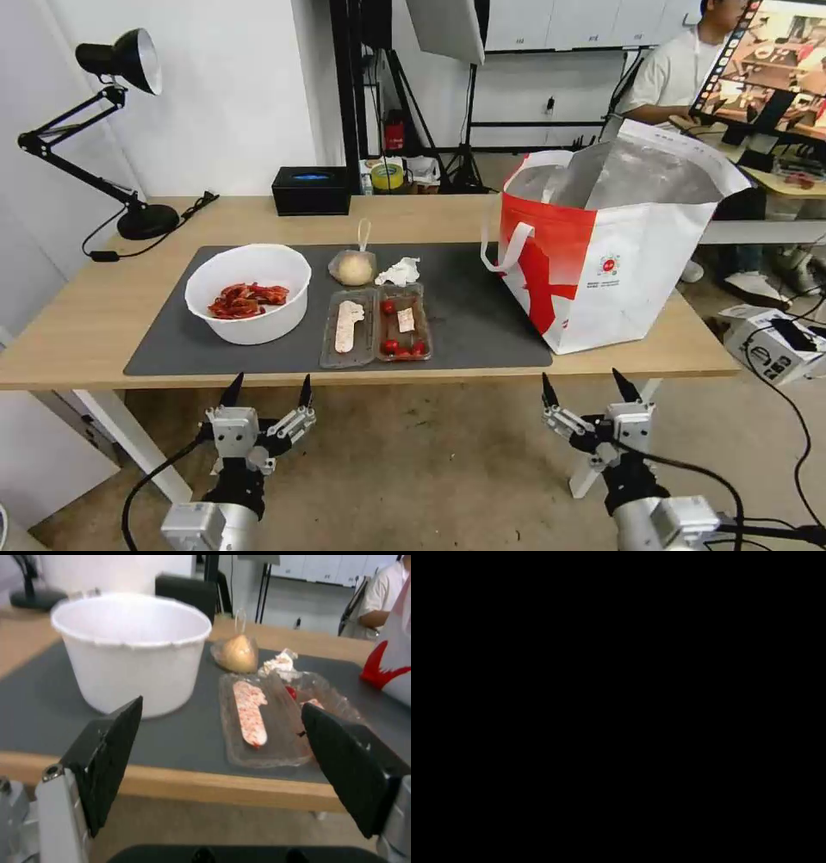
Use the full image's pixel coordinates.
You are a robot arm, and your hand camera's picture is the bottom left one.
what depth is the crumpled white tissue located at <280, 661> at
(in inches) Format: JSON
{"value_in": 18.3}

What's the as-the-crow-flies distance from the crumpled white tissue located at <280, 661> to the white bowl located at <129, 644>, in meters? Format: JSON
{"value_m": 0.347}

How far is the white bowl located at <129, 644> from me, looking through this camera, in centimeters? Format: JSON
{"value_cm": 22.7}

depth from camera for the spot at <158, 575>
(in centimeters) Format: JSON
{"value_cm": 71.6}

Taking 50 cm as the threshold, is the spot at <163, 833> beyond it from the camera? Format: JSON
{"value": true}

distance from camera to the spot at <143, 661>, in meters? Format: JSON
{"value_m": 0.245}

